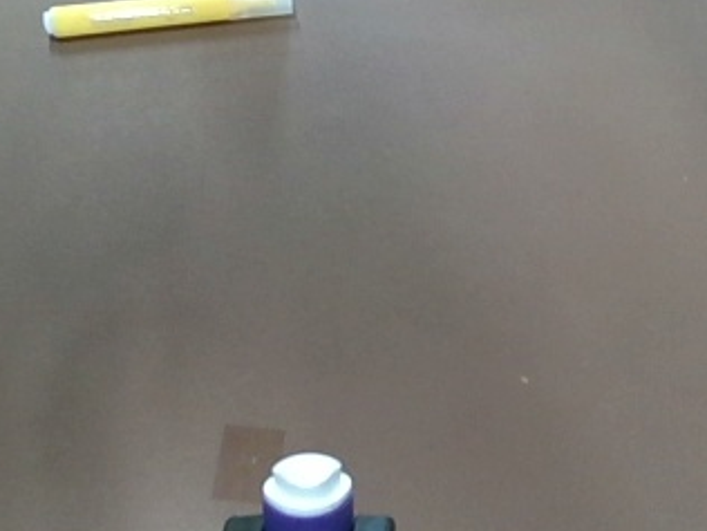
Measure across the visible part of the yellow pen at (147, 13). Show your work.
Real size ≈ 13.4 cm
Edges: (43, 24), (290, 0)
Size in pixels = √((290 − 43)² + (24 − 0)²) = 248 px
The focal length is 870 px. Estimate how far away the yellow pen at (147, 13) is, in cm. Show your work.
Depth = focal length × real size / size in pixels = 870 × 13.4 / 248 = 47.0 cm
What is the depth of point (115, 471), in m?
0.329
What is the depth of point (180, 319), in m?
0.369
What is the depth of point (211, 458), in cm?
33.3
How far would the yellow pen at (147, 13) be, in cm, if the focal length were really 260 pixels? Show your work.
Depth = focal length × real size / size in pixels = 260 × 13.4 / 248 = 14.0 cm
